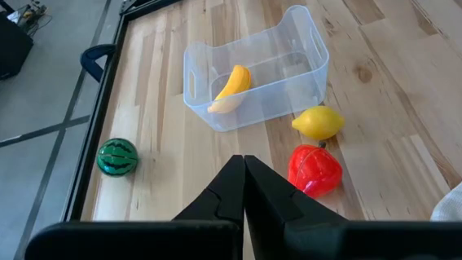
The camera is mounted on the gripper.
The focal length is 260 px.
jaw tip to the small watermelon distance (mm) ... 340
gripper tip distance to the yellow banana at column 239, row 82 (mm) ... 311
